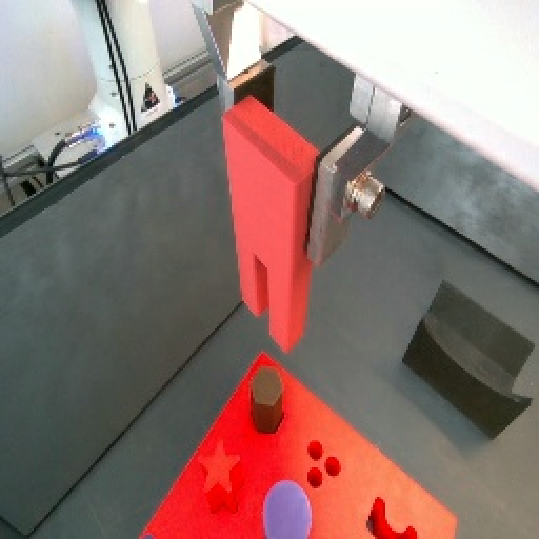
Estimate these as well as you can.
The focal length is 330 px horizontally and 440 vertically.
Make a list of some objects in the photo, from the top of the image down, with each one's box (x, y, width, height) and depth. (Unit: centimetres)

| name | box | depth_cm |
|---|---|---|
| black curved block | [404, 282, 131, 156] | 44.2 |
| red board | [141, 354, 316, 185] | 32.4 |
| brown hexagonal peg | [251, 366, 33, 68] | 31.8 |
| red star block | [198, 440, 46, 72] | 27.8 |
| purple round peg | [263, 480, 49, 59] | 21.8 |

